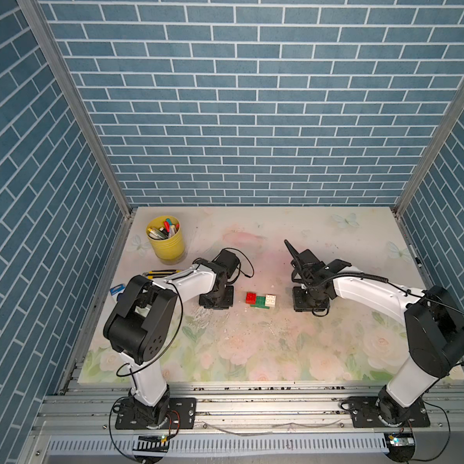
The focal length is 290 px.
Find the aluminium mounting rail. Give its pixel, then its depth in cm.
(236, 422), 74.5 cm
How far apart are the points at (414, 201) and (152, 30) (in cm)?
110.1
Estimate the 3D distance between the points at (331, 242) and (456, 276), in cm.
41.9
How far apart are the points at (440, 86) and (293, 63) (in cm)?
46.4
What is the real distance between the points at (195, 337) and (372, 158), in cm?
89.3
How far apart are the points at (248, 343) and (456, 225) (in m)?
0.768
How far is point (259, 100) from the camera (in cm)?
90.2
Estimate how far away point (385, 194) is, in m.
1.223
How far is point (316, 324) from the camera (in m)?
0.916
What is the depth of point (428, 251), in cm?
108.5
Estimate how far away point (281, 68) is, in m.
0.832
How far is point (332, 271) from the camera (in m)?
0.655
